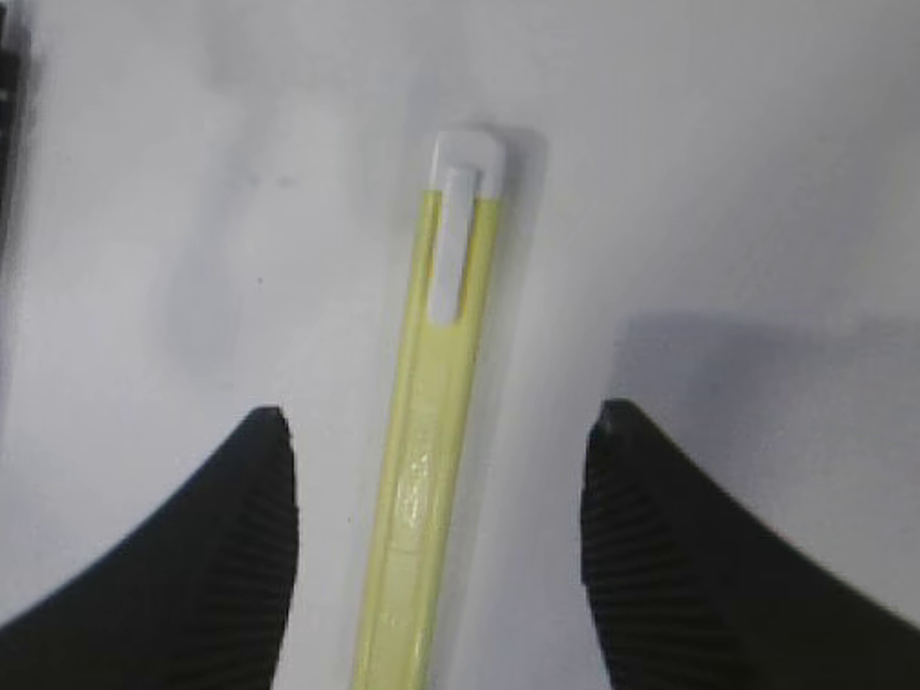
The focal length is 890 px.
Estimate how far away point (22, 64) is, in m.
0.187
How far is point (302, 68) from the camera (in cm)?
17.8
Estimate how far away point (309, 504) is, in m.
0.190
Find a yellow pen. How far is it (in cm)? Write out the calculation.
Pixel: (460, 203)
Endpoints: (391, 418), (463, 429)
Size in pixels = √((463 − 391)² + (429 − 418)²) = 73 px
Real size ≈ 1.5 cm
Distance from the camera = focal length × real size ÷ size in pixels = 890 × 1.5 ÷ 73 = 18.3 cm
